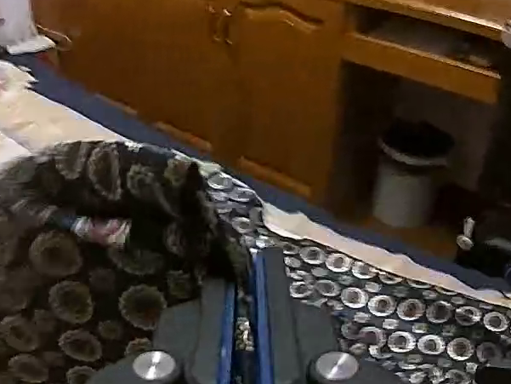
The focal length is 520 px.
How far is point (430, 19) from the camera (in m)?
1.125
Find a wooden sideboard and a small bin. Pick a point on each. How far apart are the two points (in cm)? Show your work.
Wooden sideboard: at (269, 66), depth ≈ 147.9 cm
Small bin: at (415, 151), depth ≈ 150.9 cm
Offset across the image ≈ 50.3 cm
Depth offset = 150.9 − 147.9 = 3.0 cm
Straight-line distance = √(offset across the image² + depth offset²) = √(50.3² + 3.0²) = 50.4 cm
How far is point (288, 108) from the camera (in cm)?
149.5
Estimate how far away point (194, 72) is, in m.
1.689
